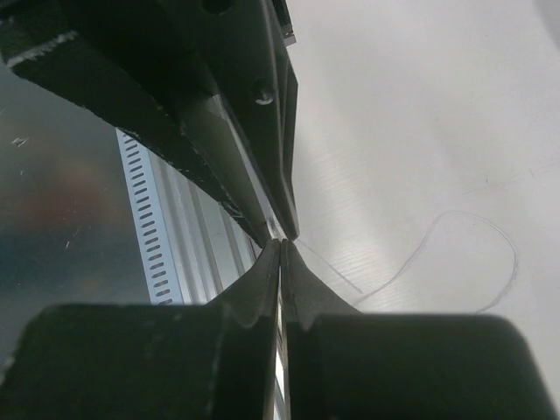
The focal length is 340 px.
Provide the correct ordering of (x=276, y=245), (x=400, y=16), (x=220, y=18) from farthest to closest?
(x=400, y=16), (x=276, y=245), (x=220, y=18)

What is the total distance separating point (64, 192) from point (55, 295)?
135 mm

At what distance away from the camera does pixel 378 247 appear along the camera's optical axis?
1.172ft

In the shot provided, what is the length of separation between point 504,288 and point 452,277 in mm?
47

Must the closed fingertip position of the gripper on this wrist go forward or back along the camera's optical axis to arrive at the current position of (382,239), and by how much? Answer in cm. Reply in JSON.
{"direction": "forward", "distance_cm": 20.9}

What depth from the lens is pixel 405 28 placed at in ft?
1.371

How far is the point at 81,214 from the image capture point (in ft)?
1.435

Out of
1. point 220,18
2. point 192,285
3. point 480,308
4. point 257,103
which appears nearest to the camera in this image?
point 220,18

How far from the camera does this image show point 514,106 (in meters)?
0.368

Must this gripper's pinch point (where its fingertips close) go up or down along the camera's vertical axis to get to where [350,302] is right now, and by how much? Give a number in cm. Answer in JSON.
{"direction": "down", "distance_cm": 7.2}

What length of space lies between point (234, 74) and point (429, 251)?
0.303m

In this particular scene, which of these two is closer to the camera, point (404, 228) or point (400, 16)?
point (404, 228)

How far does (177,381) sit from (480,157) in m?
0.405

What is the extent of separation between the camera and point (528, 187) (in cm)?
34.4

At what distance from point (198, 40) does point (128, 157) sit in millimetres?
393

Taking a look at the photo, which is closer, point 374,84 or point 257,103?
point 257,103

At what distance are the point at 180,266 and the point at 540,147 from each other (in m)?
0.409

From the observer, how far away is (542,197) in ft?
1.113

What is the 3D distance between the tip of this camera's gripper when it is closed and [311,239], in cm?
22.7

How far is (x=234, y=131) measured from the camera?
12.6cm

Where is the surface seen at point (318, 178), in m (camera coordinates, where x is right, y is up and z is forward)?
(0.043, 0.042, 0.389)

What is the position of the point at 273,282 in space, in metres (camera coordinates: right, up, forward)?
(-0.002, -0.020, 0.103)

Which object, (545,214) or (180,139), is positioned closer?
(180,139)

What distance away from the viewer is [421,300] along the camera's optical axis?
0.337m

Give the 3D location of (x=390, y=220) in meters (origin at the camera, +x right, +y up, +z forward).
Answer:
(0.116, -0.007, 0.362)

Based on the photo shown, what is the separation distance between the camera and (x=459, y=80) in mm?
387

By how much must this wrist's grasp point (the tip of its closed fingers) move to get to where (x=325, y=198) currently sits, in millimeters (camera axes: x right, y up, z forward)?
(51, 36, 232)
